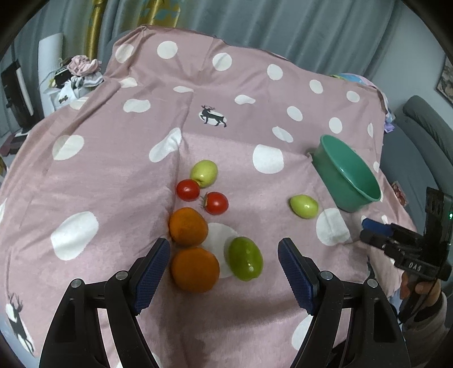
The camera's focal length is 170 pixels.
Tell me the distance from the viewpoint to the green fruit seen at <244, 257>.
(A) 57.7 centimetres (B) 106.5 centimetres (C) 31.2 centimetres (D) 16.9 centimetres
D
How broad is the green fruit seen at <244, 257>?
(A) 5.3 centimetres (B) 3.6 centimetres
B
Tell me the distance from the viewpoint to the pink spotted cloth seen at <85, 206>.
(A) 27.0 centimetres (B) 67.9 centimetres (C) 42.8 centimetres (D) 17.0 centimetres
D
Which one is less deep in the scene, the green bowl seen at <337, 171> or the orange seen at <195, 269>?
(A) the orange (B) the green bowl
A
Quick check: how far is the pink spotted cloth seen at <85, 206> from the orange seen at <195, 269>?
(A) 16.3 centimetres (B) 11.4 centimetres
A
